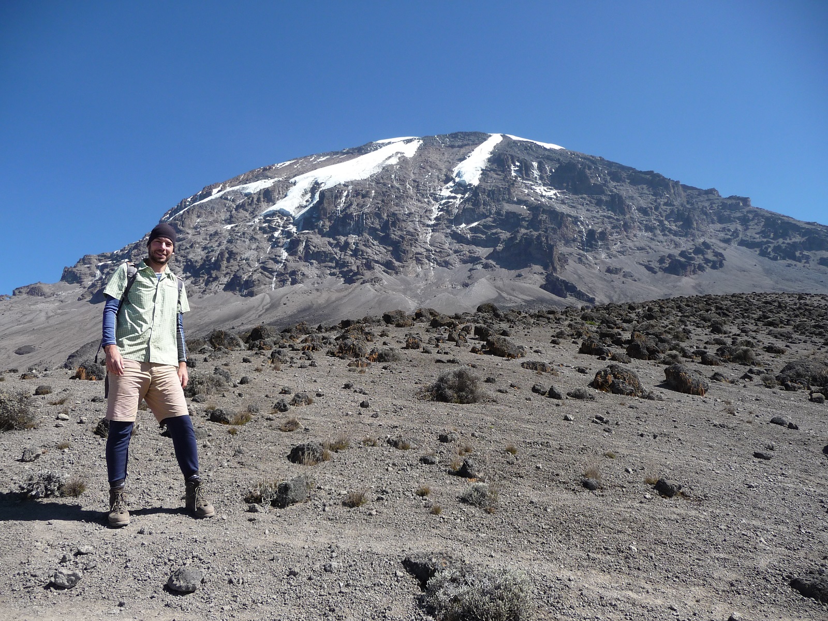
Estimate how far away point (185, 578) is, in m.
2.855
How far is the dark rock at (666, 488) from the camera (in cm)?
508.6
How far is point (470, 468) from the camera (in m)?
5.242
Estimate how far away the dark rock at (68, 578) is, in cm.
276.6
